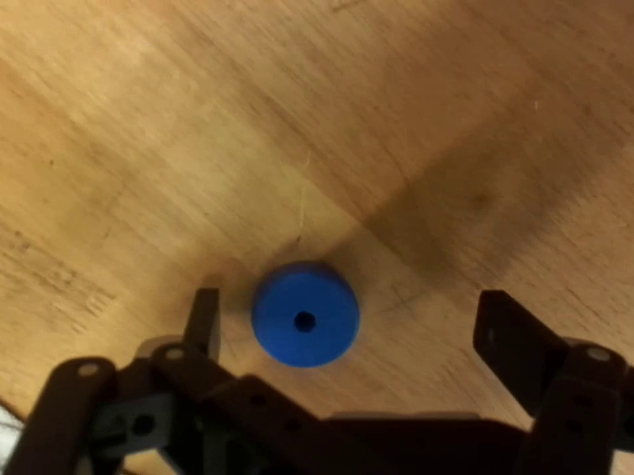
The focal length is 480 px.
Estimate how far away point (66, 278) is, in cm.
17.7
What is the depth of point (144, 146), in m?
0.162
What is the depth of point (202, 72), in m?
0.155
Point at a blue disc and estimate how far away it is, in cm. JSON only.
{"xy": [304, 314], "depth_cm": 16.7}
